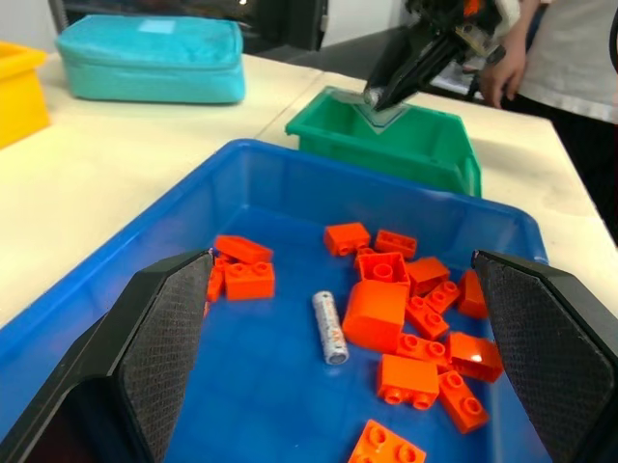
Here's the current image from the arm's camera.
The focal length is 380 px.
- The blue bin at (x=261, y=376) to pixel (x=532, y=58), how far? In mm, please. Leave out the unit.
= 980
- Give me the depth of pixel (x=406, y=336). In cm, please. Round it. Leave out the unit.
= 22
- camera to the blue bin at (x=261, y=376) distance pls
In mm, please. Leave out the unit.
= 208
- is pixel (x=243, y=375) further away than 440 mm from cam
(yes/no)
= no
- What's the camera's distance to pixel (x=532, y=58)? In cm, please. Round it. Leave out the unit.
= 86
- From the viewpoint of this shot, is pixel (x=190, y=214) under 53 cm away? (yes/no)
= yes
